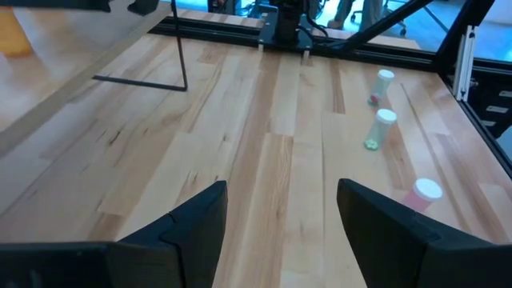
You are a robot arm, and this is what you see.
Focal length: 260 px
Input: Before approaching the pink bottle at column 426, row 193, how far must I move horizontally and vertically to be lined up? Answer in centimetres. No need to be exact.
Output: right by 16 / down by 8
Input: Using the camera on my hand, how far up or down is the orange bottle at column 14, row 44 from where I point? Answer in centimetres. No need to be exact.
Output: up by 6
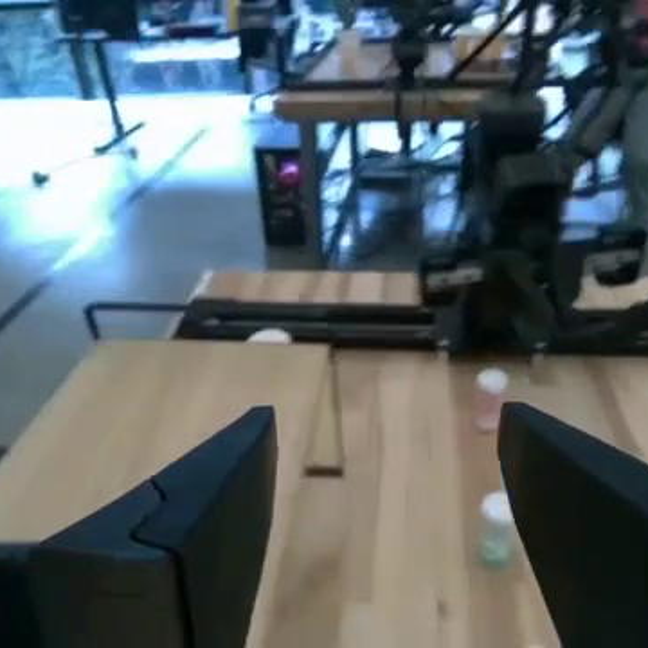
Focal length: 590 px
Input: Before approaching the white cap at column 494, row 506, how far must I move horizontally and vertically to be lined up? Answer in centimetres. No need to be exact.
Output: right by 11 / down by 22
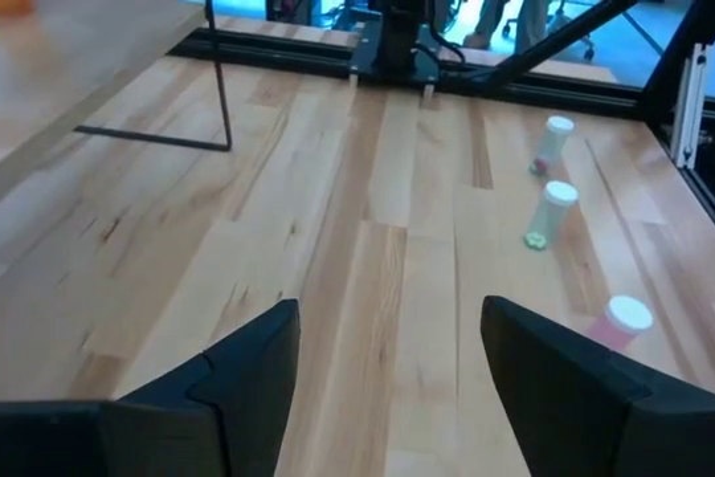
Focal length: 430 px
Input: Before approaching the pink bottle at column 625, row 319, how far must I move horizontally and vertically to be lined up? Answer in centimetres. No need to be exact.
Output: right by 16 / down by 8
